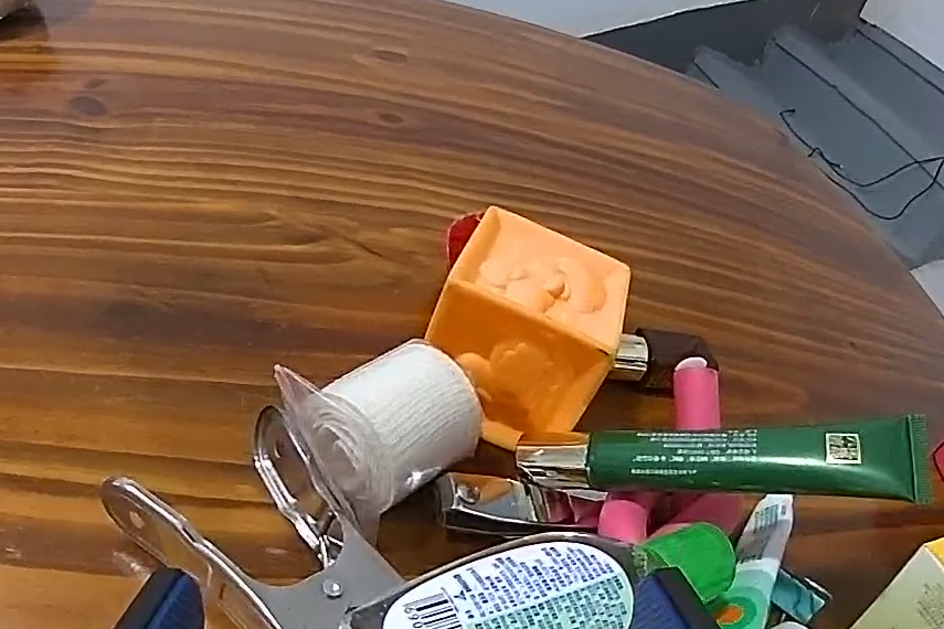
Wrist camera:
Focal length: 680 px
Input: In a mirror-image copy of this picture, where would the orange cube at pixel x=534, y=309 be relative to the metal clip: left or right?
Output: Left.
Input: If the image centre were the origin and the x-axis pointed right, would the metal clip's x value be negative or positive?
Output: Negative.
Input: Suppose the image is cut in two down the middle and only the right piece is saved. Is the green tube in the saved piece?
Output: Yes.
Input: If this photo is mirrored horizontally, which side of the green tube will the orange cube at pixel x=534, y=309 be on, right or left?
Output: Right.
